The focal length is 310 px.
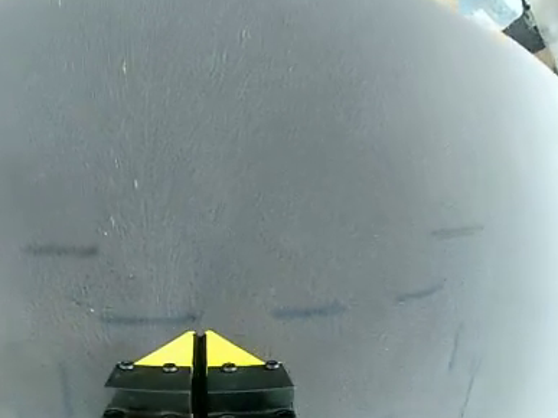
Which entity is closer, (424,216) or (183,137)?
(183,137)

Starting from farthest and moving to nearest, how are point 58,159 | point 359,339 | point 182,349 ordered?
1. point 359,339
2. point 58,159
3. point 182,349

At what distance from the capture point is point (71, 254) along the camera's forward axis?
113 millimetres

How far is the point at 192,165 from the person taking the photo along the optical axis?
128 millimetres

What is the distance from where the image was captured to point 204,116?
0.426 ft

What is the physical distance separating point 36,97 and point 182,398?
0.501ft

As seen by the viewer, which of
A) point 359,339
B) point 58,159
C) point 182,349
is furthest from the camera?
point 359,339

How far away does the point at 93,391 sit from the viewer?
0.360ft

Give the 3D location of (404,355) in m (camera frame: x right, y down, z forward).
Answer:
(0.075, 0.079, 0.148)

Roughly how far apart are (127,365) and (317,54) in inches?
6.33

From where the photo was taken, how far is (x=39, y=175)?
11.1cm

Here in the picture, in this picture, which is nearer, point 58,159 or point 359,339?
point 58,159

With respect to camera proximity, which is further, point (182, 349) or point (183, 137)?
point (183, 137)

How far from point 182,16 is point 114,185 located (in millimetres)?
95

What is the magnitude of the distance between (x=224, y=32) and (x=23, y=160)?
4.71 inches

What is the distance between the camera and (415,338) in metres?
0.150

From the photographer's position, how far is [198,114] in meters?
0.129

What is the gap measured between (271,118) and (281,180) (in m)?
0.029

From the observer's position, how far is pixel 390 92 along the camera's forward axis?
153 millimetres

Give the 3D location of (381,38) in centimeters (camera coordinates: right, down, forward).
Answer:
(6.7, -10.1, 15.6)

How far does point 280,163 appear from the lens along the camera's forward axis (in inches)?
5.37

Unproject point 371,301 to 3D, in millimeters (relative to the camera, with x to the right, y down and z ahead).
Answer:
(48, 45, 144)

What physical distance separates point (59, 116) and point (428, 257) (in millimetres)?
204
